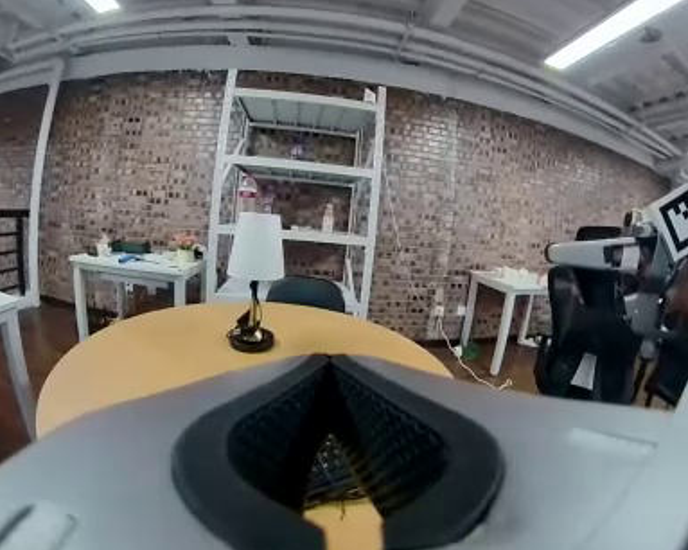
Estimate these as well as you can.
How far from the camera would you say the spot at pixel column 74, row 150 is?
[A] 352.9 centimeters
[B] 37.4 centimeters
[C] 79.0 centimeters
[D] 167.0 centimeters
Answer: [D]
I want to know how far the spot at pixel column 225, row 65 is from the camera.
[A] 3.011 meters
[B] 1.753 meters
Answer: [B]
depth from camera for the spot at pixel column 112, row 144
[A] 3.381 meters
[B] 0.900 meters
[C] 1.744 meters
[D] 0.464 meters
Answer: [C]
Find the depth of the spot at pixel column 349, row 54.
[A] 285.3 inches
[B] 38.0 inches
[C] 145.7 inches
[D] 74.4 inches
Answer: [D]
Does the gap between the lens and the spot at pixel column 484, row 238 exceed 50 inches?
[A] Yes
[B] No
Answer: [A]
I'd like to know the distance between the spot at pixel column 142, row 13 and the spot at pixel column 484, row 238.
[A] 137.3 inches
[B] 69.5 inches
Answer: [A]
